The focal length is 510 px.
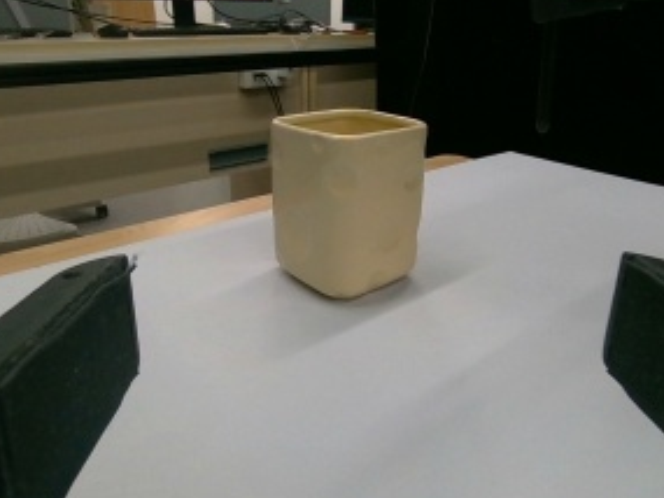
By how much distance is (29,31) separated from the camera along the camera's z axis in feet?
4.494

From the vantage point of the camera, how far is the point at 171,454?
21.3 centimetres

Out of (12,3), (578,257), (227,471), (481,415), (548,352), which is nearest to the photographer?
(227,471)

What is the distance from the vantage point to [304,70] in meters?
1.616

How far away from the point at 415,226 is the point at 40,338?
0.950ft

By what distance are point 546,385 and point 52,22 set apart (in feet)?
6.712

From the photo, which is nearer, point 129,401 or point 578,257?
point 129,401

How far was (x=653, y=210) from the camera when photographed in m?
0.494

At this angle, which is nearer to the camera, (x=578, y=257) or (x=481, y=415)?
(x=481, y=415)

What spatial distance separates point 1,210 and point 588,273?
1.361m

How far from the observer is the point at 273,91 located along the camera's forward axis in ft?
5.240

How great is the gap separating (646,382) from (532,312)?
25.3 cm

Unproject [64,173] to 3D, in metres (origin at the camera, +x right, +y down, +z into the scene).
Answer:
(-0.716, -0.203, 1.321)

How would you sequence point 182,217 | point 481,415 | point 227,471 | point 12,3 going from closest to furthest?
1. point 227,471
2. point 481,415
3. point 182,217
4. point 12,3

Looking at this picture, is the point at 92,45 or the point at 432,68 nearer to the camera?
the point at 92,45

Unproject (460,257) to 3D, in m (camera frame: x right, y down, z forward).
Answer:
(0.099, 0.006, 0.395)

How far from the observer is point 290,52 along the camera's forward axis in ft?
4.355

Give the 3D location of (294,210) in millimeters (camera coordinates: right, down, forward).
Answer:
(-24, -25, 322)

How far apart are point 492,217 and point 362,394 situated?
0.281 m

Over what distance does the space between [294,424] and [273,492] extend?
0.037 metres

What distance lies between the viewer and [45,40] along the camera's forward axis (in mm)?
1223

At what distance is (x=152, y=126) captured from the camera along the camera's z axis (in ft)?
4.668

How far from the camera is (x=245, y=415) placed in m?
0.235
